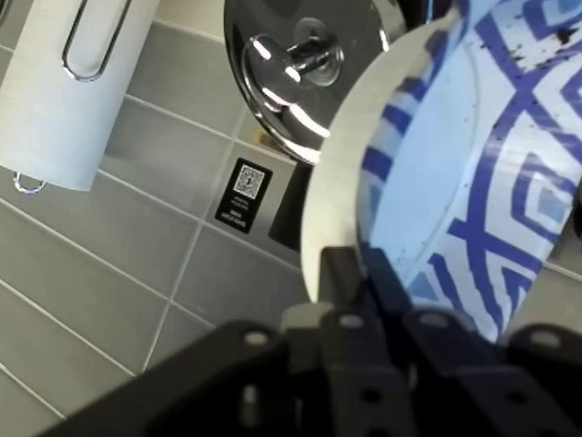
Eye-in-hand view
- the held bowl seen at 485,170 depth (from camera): 0.227 m
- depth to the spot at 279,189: 0.703 m
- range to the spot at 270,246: 0.703 m
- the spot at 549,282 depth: 0.568 m
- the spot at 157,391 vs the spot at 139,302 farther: The spot at 139,302
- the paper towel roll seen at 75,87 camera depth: 0.715 m
